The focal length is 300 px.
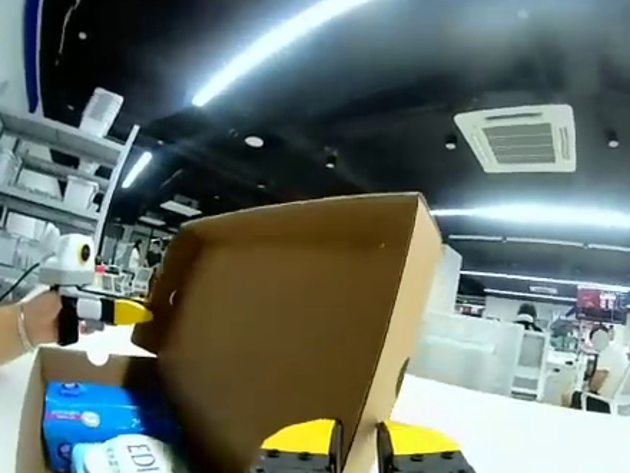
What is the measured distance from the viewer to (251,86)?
2535mm

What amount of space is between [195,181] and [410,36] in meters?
4.066

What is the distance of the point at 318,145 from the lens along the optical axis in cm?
329.2

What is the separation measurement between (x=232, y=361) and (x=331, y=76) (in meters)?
2.491

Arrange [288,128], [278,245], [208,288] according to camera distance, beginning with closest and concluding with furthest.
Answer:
[278,245], [208,288], [288,128]

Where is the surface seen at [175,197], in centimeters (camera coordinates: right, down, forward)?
(-267.8, -83.0, 534.1)

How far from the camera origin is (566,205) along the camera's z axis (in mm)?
2588

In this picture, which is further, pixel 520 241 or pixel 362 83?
pixel 520 241

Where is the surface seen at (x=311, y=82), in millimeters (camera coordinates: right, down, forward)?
(-61, -1329, 2353)

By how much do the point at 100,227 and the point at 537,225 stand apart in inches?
197.30

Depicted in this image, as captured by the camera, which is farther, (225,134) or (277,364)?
(225,134)

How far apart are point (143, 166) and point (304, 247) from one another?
518.7 centimetres

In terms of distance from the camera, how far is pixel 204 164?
4182 millimetres

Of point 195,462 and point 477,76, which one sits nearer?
point 195,462

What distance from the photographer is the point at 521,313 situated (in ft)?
7.015

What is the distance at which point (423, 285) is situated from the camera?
0.131 metres

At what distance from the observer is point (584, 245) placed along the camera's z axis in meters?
3.236

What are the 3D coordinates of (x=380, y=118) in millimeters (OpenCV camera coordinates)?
(567, -1107, 2593)

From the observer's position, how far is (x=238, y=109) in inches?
114.89

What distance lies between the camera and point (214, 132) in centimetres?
339.2

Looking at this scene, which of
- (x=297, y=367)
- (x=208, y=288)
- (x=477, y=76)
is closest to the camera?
(x=297, y=367)

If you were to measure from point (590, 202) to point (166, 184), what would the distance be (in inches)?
250.06

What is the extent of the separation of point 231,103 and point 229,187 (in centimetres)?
208.9
